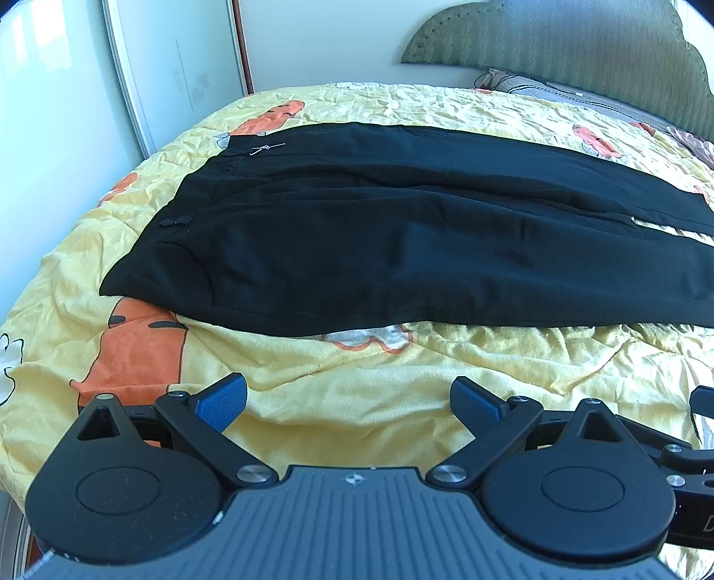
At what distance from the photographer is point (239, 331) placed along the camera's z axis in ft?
0.62

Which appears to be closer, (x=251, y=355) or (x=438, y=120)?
(x=251, y=355)

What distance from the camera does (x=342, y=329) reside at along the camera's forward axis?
0.626 ft

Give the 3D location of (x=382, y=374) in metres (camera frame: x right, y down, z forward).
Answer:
(0.015, 0.038, 0.166)

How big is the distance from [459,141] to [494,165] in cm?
8.6

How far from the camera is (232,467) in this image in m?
0.06

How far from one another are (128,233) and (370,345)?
27.8cm

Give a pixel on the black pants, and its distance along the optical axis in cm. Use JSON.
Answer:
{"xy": [401, 249], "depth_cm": 22.2}

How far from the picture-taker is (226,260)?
0.23 m

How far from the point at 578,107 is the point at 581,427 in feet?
2.97

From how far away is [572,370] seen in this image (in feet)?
0.52

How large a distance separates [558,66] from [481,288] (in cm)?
156.0

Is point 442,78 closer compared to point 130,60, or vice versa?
point 130,60

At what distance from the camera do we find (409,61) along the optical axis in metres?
1.16

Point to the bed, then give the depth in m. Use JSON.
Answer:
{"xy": [357, 383], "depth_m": 0.162}

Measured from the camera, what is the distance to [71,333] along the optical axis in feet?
0.64

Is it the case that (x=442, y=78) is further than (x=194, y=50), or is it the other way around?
(x=442, y=78)

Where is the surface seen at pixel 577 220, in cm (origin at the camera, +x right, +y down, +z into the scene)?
(20.8, -7.4, 25.2)

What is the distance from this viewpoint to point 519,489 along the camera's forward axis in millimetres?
51
